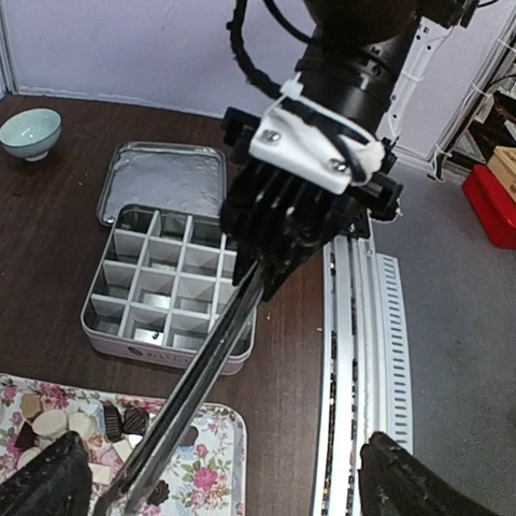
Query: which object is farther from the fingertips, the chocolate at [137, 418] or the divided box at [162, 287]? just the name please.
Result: The divided box.
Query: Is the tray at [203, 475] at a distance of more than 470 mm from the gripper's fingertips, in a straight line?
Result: Nope.
